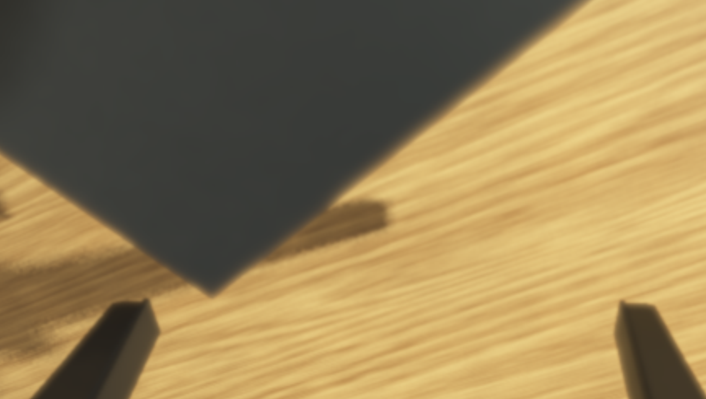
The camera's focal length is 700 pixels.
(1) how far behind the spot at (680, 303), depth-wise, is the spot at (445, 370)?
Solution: 2.2 centimeters.
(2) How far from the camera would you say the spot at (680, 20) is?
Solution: 9.5 centimeters.
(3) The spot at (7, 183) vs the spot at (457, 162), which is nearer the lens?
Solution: The spot at (457, 162).
